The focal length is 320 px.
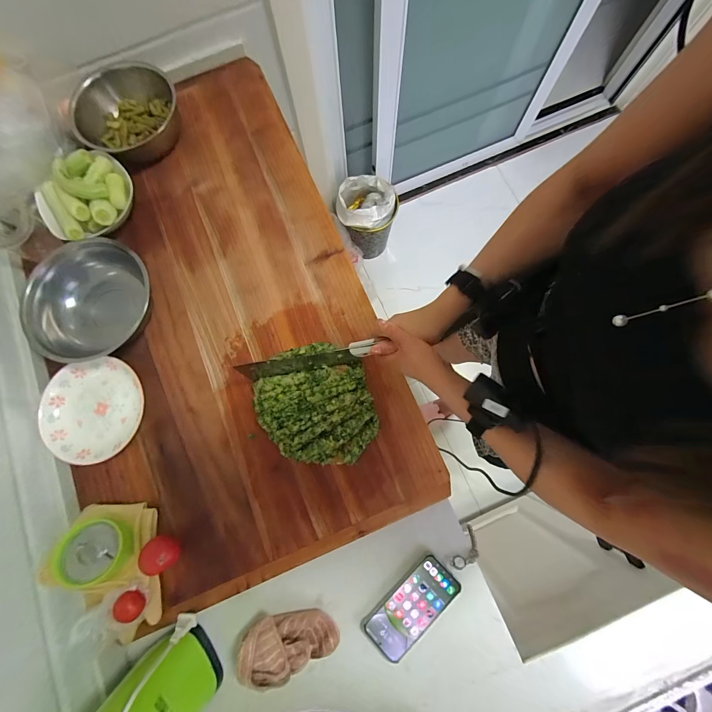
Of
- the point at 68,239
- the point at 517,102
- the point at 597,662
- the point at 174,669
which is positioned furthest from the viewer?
the point at 517,102

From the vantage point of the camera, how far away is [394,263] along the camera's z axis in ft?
4.85

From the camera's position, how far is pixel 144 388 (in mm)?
559

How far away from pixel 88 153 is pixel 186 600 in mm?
804

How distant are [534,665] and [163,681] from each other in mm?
539

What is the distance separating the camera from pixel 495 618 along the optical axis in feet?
1.68

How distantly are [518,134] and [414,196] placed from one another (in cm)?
56.5

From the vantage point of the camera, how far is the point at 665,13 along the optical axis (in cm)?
123.9

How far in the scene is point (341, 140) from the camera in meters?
1.20

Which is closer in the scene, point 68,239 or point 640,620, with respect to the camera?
point 640,620

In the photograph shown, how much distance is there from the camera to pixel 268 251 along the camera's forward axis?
619mm

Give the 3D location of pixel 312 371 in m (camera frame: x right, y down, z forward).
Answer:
(-0.073, 0.027, 0.537)

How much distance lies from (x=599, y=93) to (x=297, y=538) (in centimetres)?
230.2

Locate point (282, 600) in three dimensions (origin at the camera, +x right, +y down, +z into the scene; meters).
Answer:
(-0.121, 0.403, 0.519)

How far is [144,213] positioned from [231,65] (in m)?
0.39

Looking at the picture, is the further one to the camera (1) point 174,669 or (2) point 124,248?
(2) point 124,248

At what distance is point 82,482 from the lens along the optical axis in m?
0.53

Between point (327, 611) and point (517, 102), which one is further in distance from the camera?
point (517, 102)

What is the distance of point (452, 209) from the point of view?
58.76 inches

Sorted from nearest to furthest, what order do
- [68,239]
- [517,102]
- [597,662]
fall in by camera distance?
[597,662], [68,239], [517,102]

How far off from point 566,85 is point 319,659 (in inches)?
98.56

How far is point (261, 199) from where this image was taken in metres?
0.64

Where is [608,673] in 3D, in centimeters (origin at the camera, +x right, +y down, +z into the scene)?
(38.6, 48.5, 48.2)
